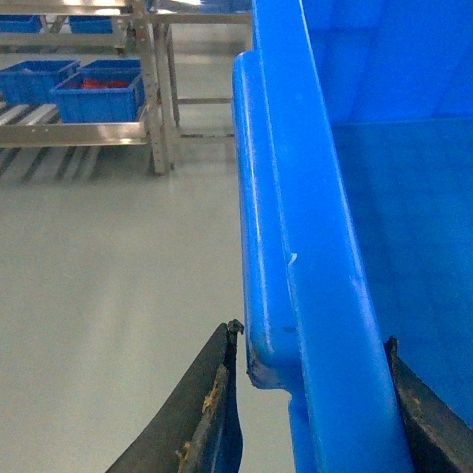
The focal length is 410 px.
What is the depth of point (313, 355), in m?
0.07
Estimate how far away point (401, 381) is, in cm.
7.1
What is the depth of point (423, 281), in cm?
25.0
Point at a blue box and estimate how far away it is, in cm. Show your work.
Location: (106, 109)
Opposite edges: (55, 98), (143, 95)
Apparent size = sqrt((143 - 55)^2 + (98 - 95)^2) = 88 px
True size ≈ 36.2 cm
Distance from the camera = focal length * true size / apparent size = 410 * 36.2 / 88 = 168.7 cm
